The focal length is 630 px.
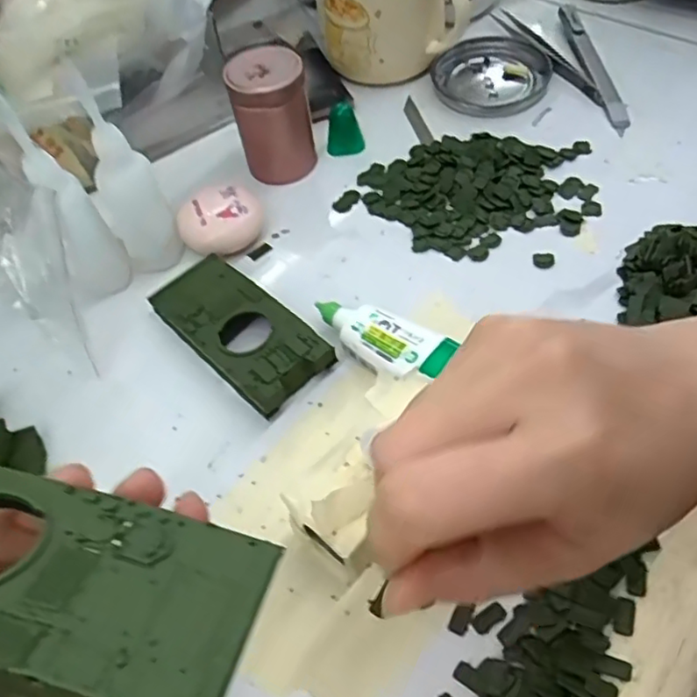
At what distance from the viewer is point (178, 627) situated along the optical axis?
0.423ft

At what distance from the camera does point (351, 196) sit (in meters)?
0.391

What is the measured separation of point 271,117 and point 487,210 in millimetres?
135

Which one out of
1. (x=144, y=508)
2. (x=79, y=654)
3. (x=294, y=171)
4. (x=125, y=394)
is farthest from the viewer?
(x=294, y=171)

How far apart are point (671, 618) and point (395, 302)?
19.4 cm

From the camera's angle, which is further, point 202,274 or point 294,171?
point 294,171

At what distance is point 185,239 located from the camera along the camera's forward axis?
1.204 feet

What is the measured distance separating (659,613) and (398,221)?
24.1cm

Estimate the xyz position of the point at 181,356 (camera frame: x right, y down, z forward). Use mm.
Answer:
(-87, 4, 332)

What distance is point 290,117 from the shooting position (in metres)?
0.378

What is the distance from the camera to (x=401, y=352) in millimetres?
291

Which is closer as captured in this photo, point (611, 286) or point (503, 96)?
point (611, 286)

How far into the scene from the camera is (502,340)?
0.166 m

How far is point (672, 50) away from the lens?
440 mm

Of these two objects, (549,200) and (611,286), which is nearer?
(611,286)

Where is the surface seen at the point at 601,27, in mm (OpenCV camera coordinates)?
(183, -231, 462)

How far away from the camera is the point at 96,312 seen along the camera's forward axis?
0.347 m

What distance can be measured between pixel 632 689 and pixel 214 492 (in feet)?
0.616

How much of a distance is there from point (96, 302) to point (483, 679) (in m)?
0.268

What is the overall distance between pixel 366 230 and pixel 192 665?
28.6 cm

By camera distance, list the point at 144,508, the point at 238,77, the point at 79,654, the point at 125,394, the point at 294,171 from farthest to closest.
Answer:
the point at 294,171, the point at 238,77, the point at 125,394, the point at 144,508, the point at 79,654

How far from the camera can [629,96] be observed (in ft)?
1.354

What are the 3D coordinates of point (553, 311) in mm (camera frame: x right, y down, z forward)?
(107, -19, 329)
